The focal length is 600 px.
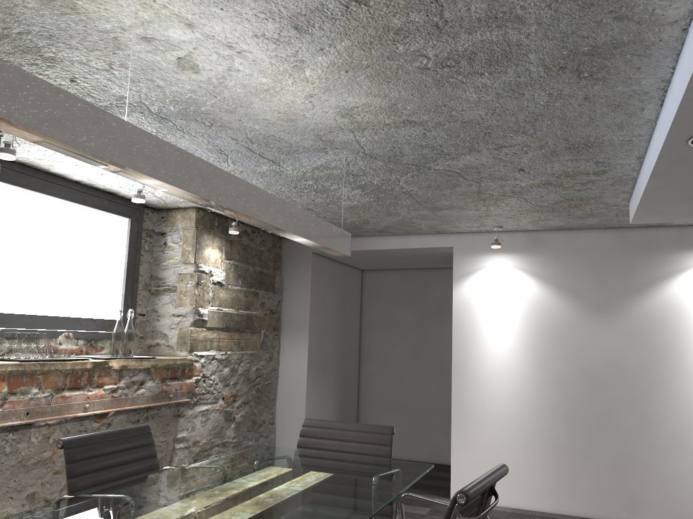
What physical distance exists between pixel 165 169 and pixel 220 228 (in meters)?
3.04

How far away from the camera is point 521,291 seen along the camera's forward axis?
4.77 metres

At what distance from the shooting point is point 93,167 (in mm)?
3402

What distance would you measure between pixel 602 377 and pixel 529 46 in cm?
332

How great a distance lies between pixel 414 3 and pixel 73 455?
1.93 metres

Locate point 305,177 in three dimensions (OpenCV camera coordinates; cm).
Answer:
(-24, -47, 346)

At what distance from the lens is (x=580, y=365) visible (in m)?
4.54

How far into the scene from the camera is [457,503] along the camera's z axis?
5.33ft

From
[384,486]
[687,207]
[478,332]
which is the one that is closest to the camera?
[384,486]

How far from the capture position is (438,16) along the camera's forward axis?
1701 millimetres

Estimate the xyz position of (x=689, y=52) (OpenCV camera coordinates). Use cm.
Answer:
(98, -59, 172)

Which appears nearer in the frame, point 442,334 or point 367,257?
point 367,257

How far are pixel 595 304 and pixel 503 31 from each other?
10.8 feet

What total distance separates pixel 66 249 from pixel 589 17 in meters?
3.19

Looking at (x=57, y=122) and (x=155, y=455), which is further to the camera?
(x=155, y=455)

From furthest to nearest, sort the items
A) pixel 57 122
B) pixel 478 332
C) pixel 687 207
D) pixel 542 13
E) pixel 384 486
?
pixel 478 332 → pixel 687 207 → pixel 384 486 → pixel 542 13 → pixel 57 122

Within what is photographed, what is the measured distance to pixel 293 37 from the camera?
185cm

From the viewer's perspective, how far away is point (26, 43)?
6.39 ft

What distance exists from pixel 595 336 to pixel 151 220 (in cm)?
342

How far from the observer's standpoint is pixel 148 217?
4.38 meters

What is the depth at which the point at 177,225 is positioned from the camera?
4378mm

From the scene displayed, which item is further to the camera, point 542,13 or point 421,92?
point 421,92

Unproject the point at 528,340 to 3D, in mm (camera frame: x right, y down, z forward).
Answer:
(1428, 633, 4700)
